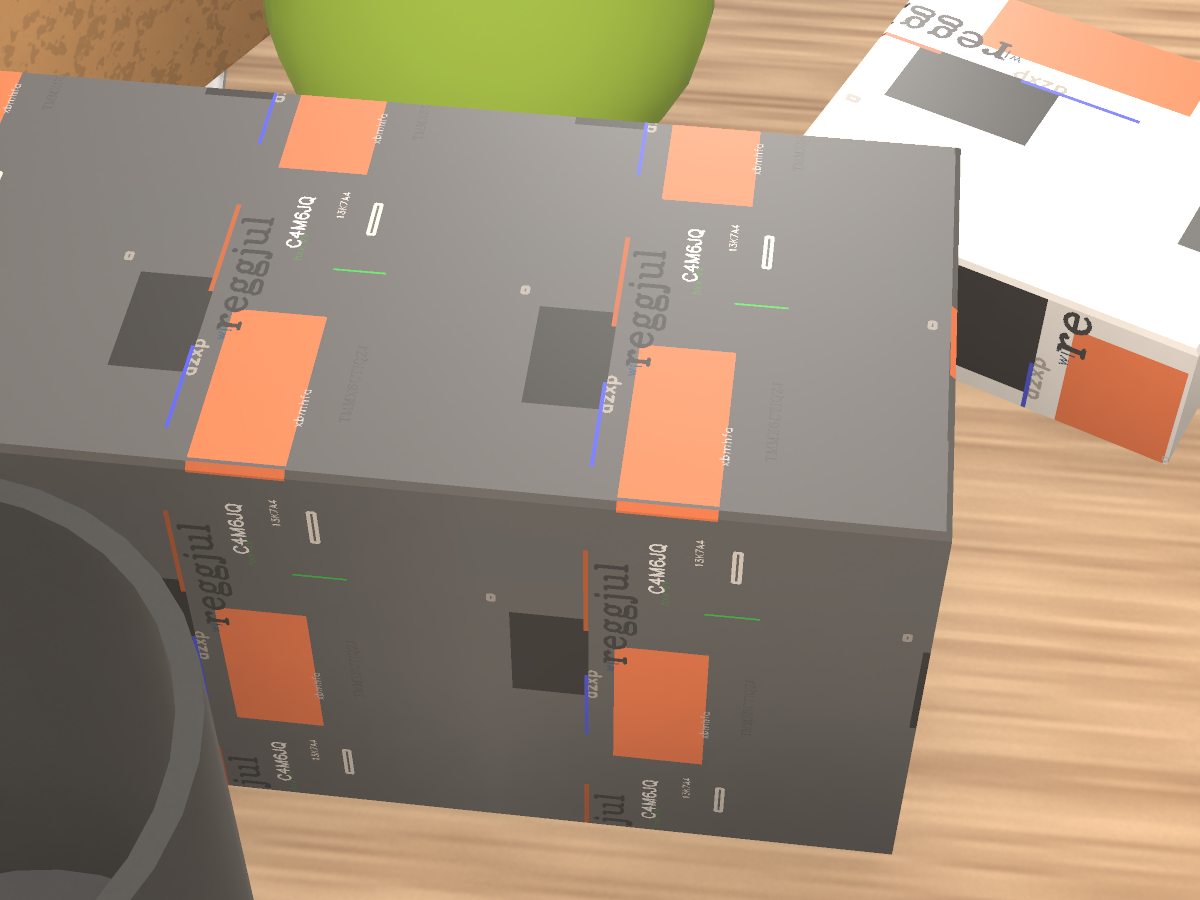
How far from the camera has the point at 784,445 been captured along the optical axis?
27.4 cm

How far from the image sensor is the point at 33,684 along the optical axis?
278 mm

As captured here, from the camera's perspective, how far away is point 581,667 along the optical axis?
0.294 meters

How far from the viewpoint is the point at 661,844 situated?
0.324m

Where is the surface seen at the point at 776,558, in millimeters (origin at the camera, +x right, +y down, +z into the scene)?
(21, 13, 272)

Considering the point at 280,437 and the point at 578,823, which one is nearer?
the point at 280,437

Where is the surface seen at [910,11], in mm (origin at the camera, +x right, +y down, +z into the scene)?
(56, -79, 405)

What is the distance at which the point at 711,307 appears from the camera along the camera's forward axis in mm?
289

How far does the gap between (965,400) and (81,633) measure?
0.171 meters

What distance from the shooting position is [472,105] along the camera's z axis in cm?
36.8

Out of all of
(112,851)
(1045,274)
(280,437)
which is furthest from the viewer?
(1045,274)

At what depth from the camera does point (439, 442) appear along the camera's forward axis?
0.274m

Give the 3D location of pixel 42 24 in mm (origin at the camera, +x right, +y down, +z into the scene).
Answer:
(-95, -72, 383)

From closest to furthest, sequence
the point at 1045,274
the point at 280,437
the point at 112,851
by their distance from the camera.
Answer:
1. the point at 280,437
2. the point at 112,851
3. the point at 1045,274

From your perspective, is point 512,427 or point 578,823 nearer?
point 512,427

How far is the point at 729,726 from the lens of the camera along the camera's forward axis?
0.300 metres

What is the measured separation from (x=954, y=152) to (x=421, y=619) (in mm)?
97

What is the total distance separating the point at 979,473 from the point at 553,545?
117 millimetres

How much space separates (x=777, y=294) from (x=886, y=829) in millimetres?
78

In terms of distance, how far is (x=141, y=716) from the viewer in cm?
27.0

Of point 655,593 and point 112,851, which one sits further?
point 112,851

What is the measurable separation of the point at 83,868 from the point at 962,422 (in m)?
0.160

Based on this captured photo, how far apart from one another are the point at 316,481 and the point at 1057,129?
0.556 feet
